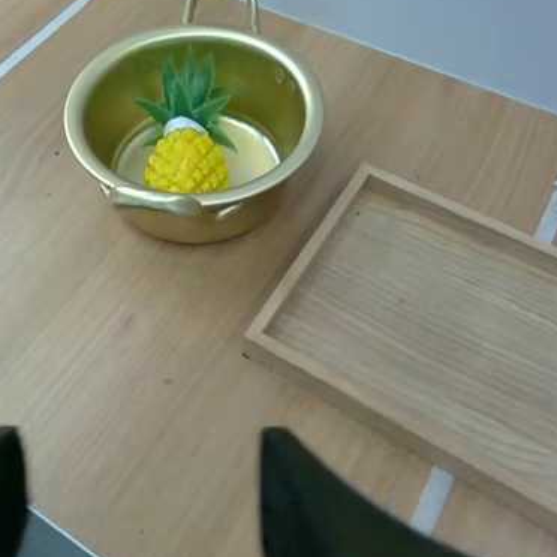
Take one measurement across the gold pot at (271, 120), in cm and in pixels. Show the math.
Actual span ≈ 15.6 cm
Opposite edges: (136, 36), (269, 215)
Span in pixels = √((269 − 136)² + (215 − 36)²) = 223 px
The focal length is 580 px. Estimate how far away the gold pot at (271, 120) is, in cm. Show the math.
Distance from the camera = focal length × actual span ÷ span in pixels = 580 × 15.6 ÷ 223 = 40.6 cm
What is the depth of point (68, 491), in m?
0.32
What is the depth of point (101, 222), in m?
0.41
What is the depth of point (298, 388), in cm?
34.6
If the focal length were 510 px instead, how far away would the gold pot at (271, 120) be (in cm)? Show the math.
Distance from the camera = focal length × actual span ÷ span in pixels = 510 × 15.6 ÷ 223 = 35.7 cm
